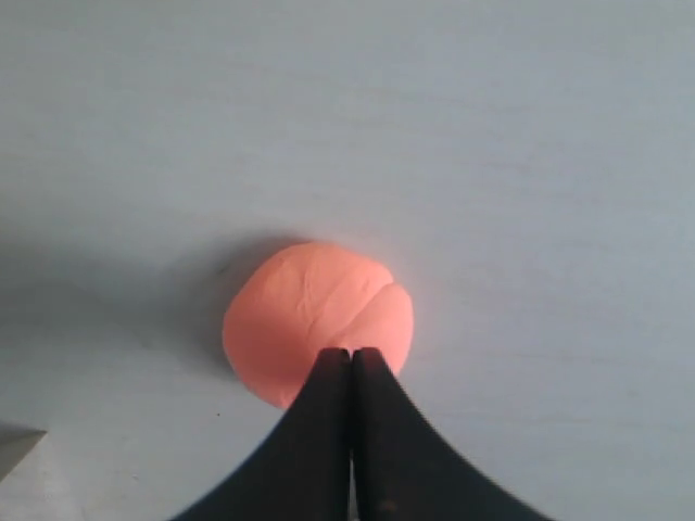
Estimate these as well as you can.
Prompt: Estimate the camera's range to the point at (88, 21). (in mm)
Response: Close to 137 mm.

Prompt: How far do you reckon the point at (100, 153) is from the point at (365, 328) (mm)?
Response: approx 84 mm

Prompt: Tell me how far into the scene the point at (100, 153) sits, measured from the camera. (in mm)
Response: The depth is 144 mm.

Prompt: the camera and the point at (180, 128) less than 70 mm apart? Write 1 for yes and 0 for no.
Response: 0

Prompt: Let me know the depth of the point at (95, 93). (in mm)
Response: I'd estimate 141 mm.

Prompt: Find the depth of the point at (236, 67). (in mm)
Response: Maybe 138 mm.

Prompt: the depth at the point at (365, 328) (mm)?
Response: Roughly 135 mm.

